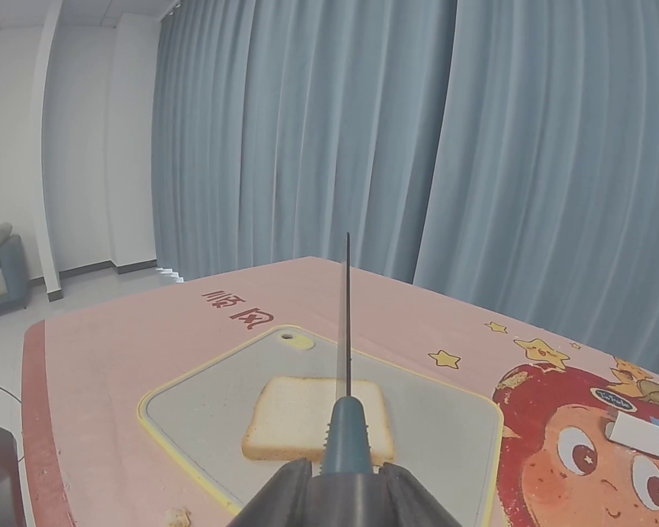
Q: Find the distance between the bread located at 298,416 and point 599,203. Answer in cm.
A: Roughly 98.2 cm.
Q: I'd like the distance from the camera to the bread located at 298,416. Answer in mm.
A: Roughly 173 mm.
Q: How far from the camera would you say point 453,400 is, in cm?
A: Roughly 21.4 cm.
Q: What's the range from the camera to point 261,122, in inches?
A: Roughly 60.4 in.
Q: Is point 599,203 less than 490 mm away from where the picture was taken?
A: No.
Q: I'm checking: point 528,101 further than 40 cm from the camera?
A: Yes.
